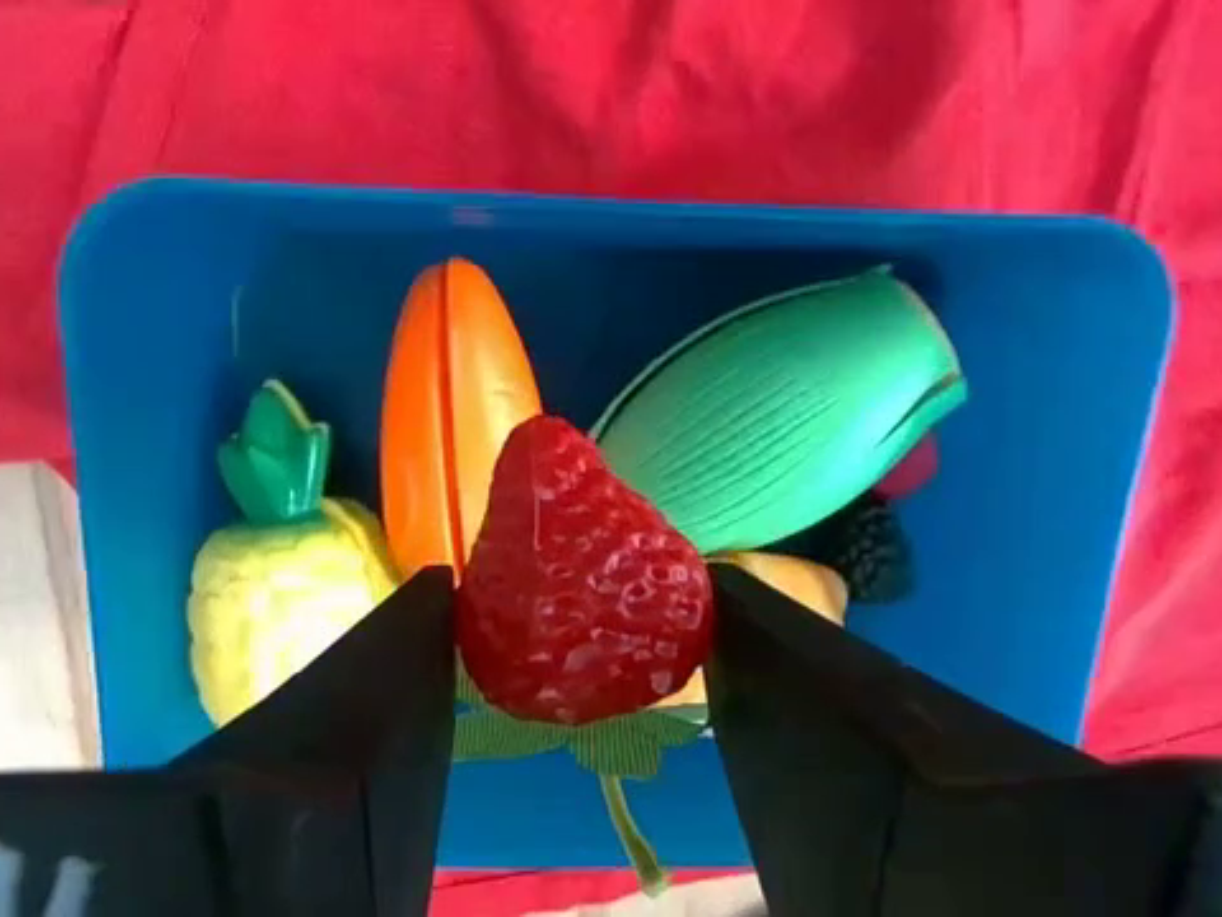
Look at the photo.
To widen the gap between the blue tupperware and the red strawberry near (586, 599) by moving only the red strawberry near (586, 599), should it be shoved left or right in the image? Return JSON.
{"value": "right"}

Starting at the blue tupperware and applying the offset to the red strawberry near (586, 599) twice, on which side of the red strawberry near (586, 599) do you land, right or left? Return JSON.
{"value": "right"}

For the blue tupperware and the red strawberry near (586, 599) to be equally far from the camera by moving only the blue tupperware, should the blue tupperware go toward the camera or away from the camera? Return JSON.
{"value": "toward the camera"}

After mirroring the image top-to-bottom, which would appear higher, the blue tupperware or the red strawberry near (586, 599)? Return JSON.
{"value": "the red strawberry"}

